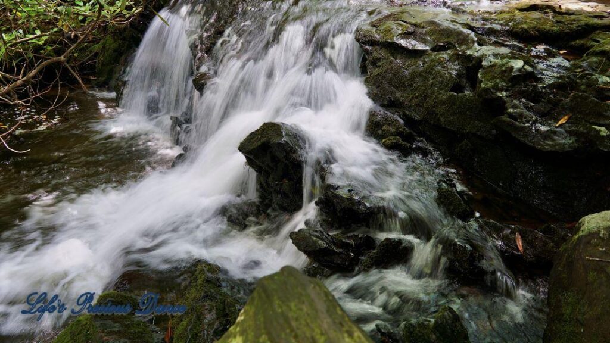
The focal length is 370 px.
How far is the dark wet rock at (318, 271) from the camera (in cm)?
389.1
